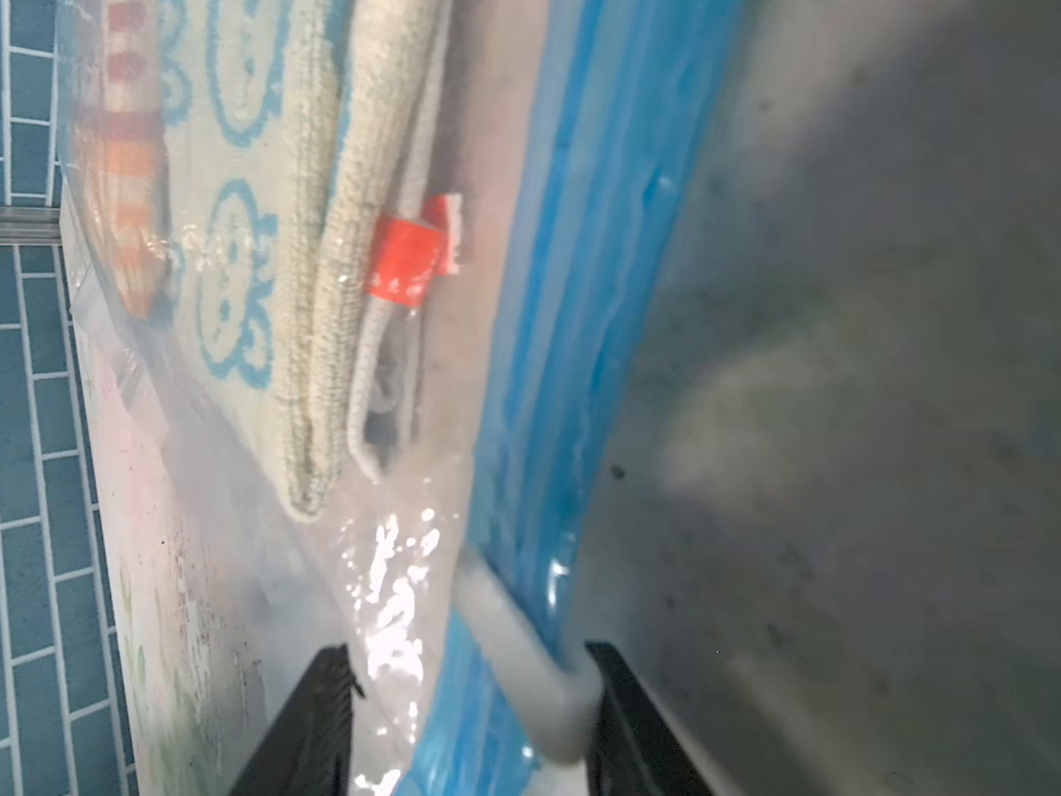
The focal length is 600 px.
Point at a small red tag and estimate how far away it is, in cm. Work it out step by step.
Pixel: (409, 247)
Endpoints: (393, 301), (416, 222)
Size in pixels = sqrt((416 - 393)**2 + (301 - 222)**2) = 82 px
True size ~ 1.6 cm
Distance from the camera = focal length * true size / size in pixels = 600 * 1.6 / 82 = 11.7 cm
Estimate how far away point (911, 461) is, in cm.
6.7
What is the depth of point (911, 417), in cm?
6.6
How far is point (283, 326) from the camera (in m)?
0.134
